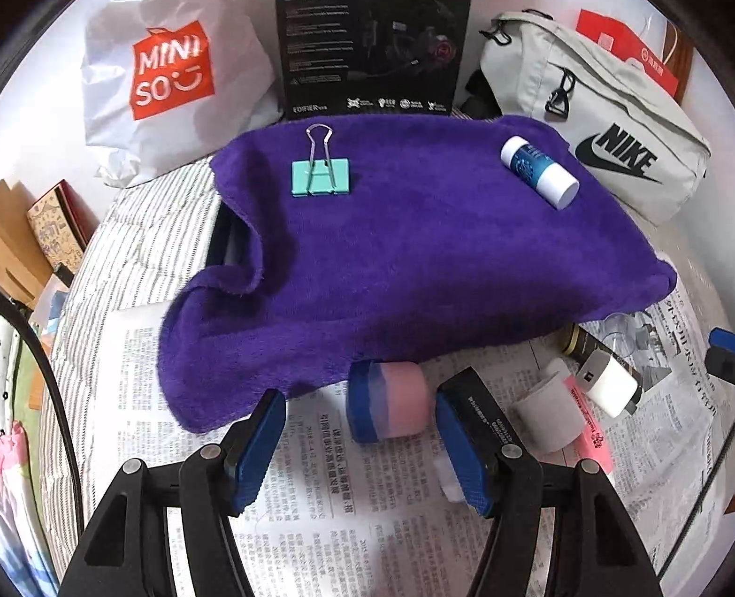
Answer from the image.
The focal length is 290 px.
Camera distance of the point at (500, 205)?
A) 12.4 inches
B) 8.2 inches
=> B
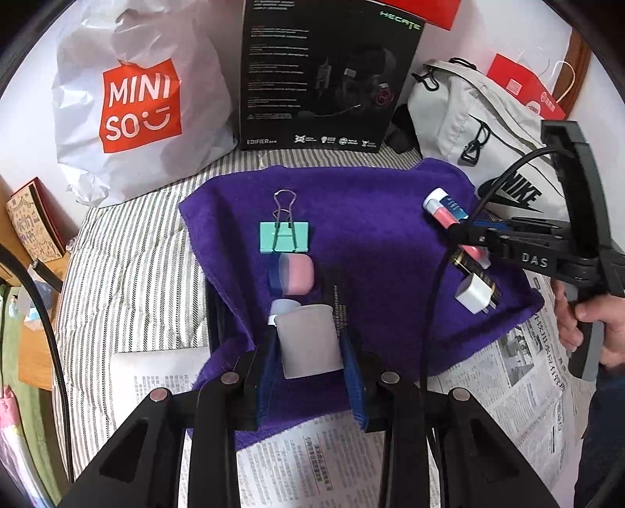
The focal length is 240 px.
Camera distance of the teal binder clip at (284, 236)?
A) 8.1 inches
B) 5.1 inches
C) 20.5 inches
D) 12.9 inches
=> A
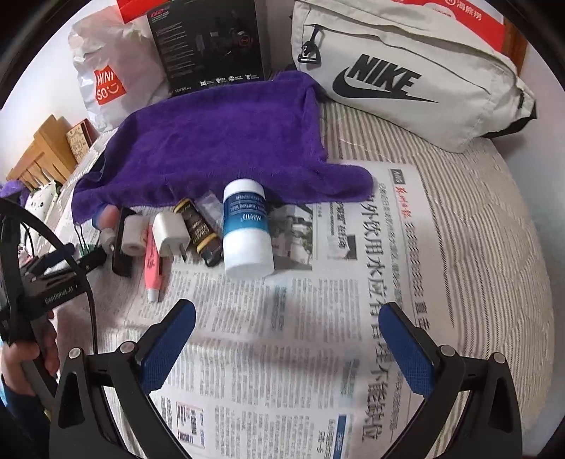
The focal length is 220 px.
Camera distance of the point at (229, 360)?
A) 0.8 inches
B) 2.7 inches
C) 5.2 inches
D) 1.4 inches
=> C
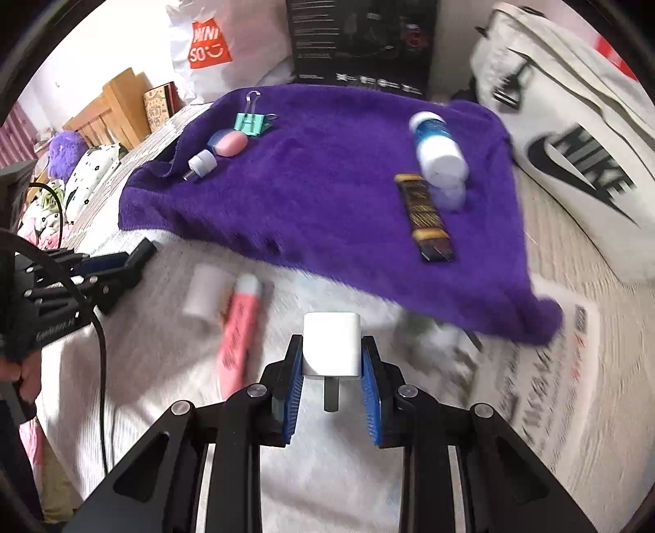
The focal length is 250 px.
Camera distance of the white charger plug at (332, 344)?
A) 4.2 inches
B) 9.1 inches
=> A
